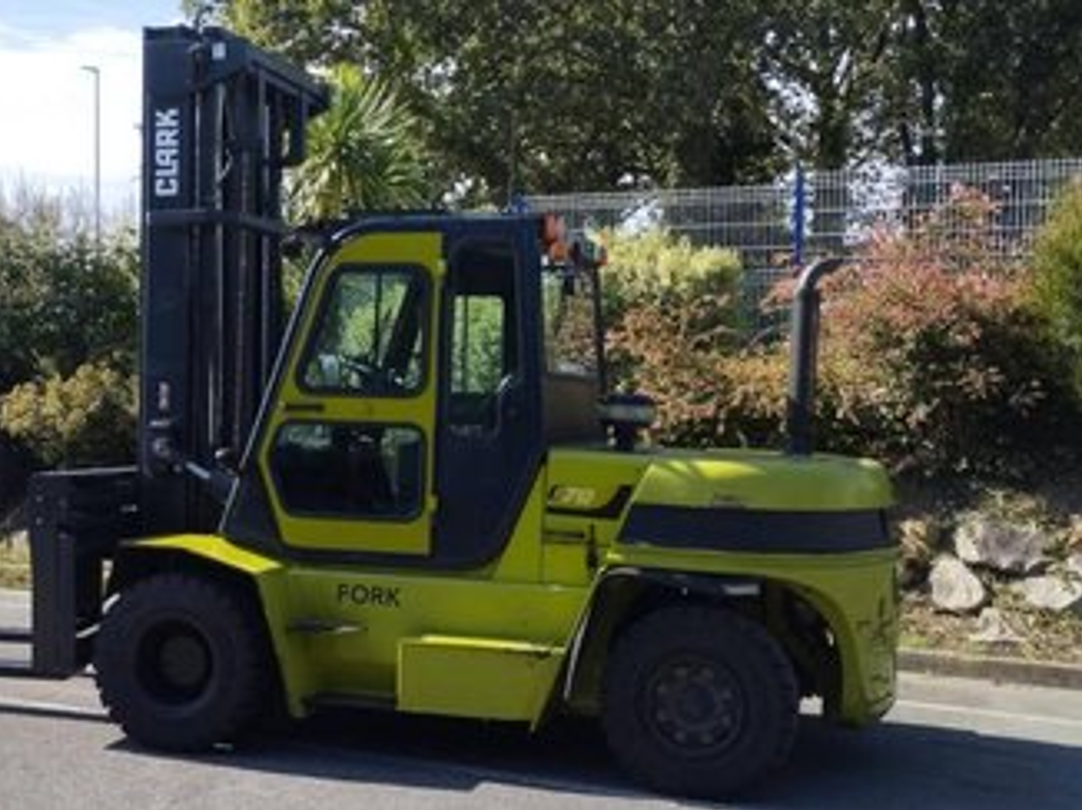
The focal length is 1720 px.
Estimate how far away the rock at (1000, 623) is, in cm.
1065.6
